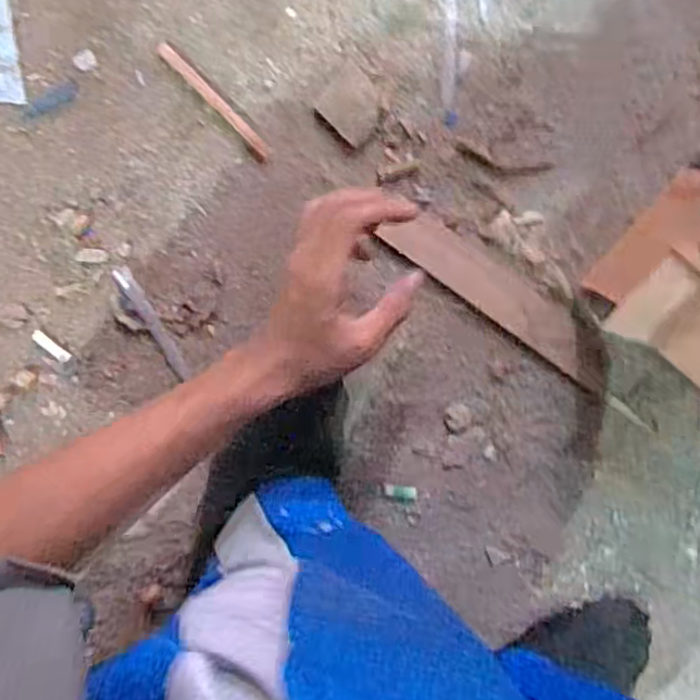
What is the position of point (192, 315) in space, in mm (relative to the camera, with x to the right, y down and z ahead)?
(-129, -31, 546)

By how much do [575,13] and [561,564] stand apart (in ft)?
1.52

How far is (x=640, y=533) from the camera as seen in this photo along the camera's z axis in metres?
0.64

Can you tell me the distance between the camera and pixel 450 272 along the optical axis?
552 mm

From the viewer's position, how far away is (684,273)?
1.565 feet

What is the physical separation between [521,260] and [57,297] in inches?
15.02

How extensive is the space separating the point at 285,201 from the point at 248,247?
1.88 inches

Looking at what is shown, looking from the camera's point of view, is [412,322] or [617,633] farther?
[617,633]

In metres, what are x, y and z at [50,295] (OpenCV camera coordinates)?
(-0.248, -0.047, 0.539)

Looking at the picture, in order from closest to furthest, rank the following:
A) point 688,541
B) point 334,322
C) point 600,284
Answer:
point 334,322 < point 600,284 < point 688,541

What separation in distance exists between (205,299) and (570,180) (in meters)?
0.31

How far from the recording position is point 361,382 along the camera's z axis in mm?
578

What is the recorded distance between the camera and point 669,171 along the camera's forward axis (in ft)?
1.76

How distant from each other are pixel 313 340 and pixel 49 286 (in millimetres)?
247

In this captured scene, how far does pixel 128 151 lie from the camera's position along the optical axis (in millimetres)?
509

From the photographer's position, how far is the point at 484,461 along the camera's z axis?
60.8cm

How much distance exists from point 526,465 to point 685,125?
309 mm

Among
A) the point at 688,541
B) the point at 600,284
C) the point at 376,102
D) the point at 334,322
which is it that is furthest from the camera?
the point at 688,541

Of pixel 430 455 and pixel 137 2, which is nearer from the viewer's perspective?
pixel 137 2

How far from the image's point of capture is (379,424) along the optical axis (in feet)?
1.93

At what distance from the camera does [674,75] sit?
1.696ft

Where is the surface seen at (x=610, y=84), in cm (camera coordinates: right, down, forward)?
(20.7, -21.4, 51.9)
